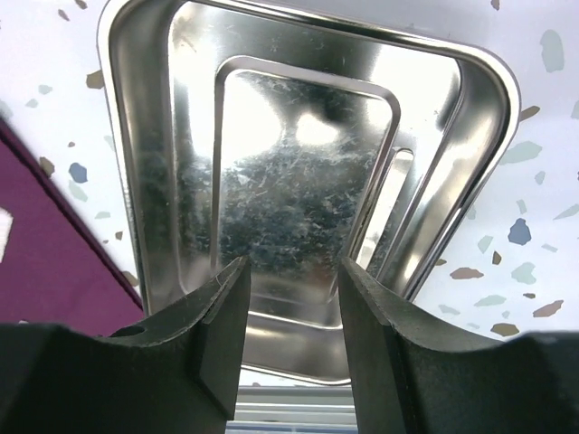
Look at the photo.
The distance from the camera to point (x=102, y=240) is 10.3 inches.
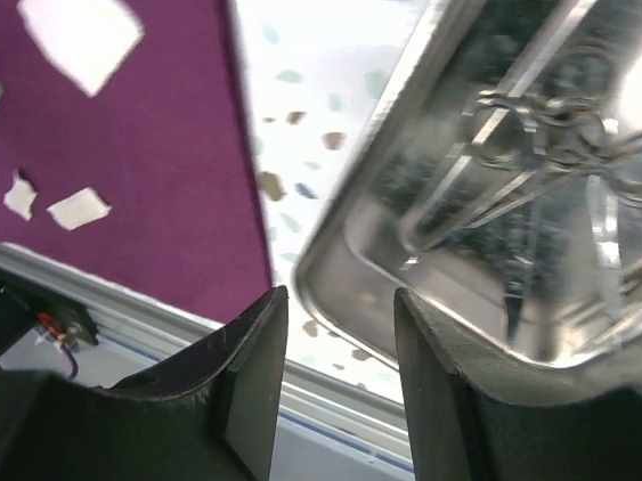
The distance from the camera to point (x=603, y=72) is 5.5 inches.
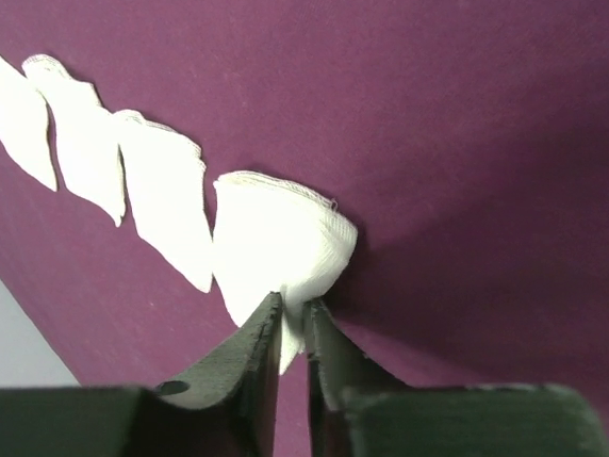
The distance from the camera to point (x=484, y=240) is 3.9 inches.
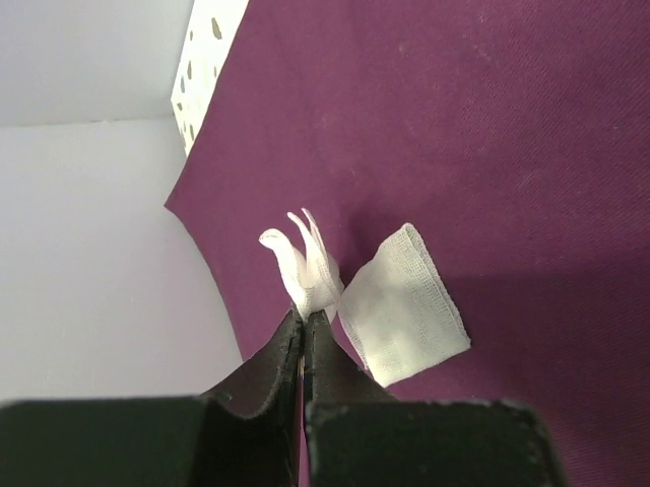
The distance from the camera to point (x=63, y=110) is 14.7 inches.
